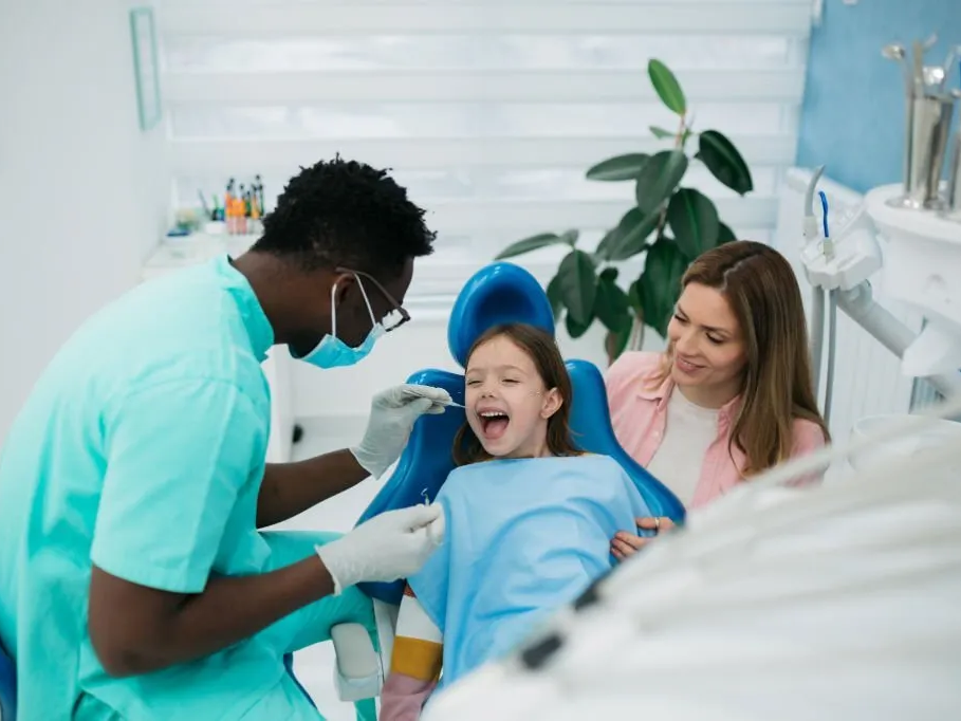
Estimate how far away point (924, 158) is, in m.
1.234
